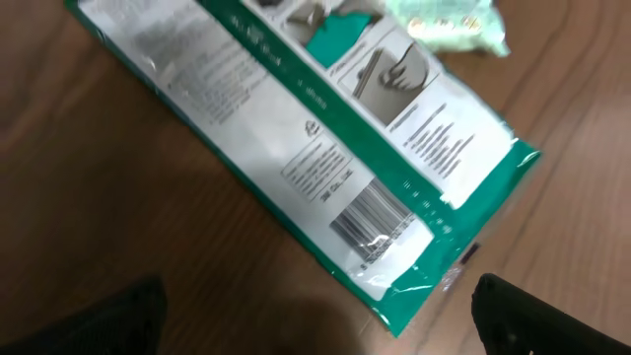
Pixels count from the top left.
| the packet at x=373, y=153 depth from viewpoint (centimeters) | 17.8 |
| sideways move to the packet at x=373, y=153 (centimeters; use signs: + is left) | -3.1 |
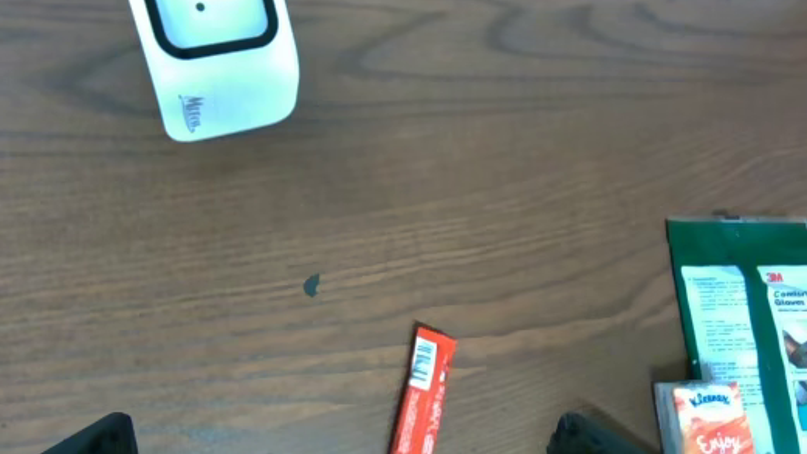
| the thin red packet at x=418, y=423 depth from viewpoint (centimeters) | 33.3 |
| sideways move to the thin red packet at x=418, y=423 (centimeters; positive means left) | -5.2 |
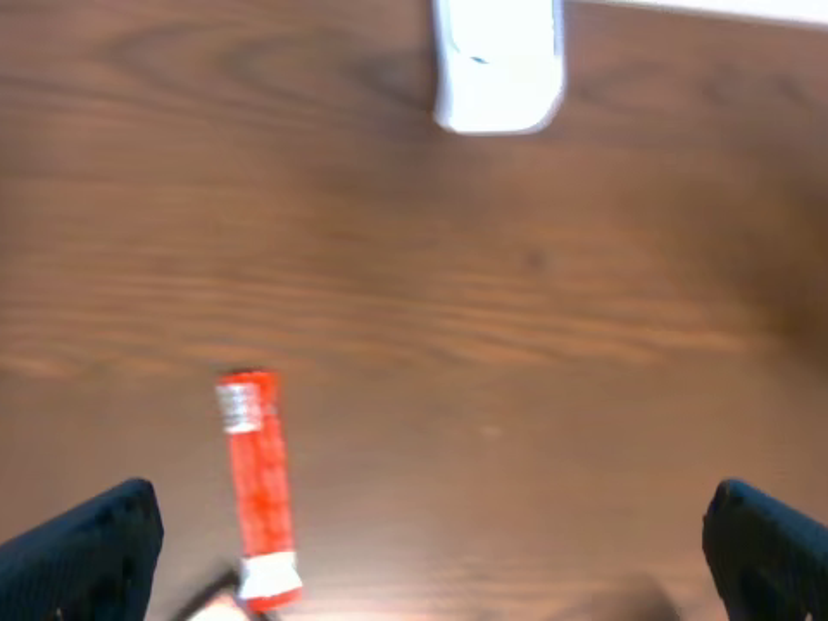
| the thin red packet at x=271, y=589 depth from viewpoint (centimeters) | 37.4 |
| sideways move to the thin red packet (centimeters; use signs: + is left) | +10.6 |
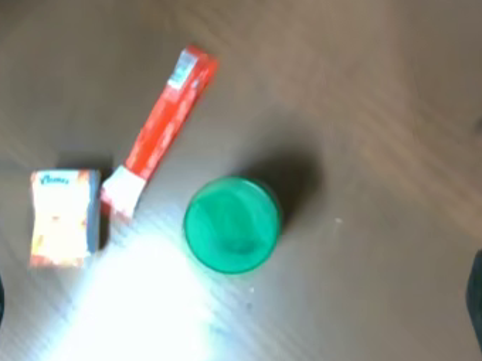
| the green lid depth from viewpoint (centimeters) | 31.1 |
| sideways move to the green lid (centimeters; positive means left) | -0.3 |
